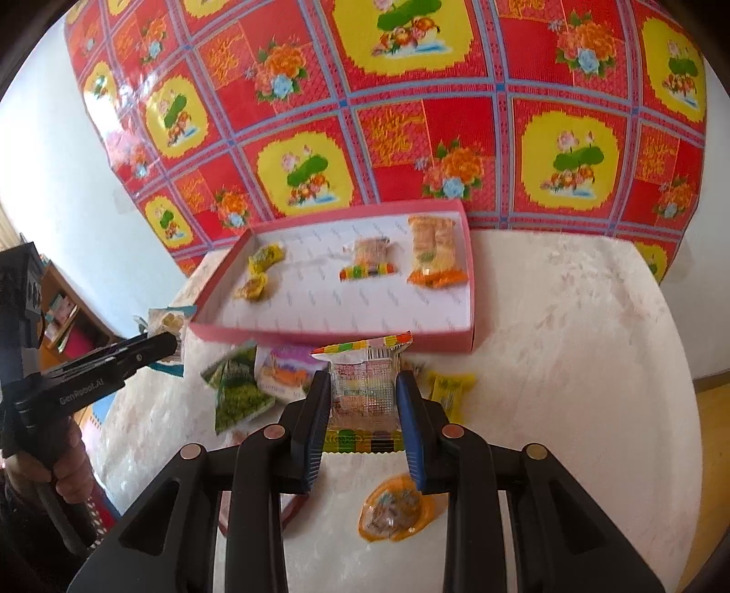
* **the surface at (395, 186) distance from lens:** 0.284 m
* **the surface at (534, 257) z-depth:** 0.239 m
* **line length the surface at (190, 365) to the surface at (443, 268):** 0.276 m
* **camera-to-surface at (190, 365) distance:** 0.263 m
